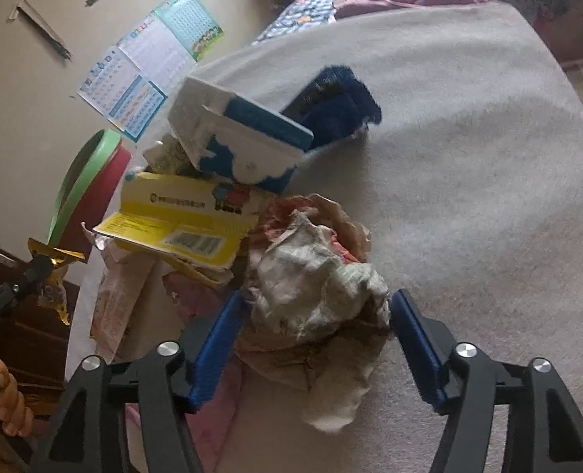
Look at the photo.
From the viewpoint of this shot, is the spot at (538, 283) under 1.7 inches away? Reply YES or NO. NO
What is the true 3D distance from the crumpled paper wad @ (316, 287) to the yellow carton @ (179, 223)? 4.4 inches
Are the camera and the spot at (483, 140) separated by more than 10 inches? Reply YES or NO. NO
How far away from the viewer does the spot at (500, 119) sit? 5.4 inches
how far away is the yellow carton @ (179, 223) from the camera in this shot 6.9 inches
From the camera's viewpoint, is the crumpled paper wad @ (316, 287) closer in than the spot at (396, 46)? Reply YES or NO. YES
Tell me the distance from the viewpoint to the spot at (187, 222). 6.9 inches
Please report the distance between the lens and the spot at (508, 292). 4.1 inches
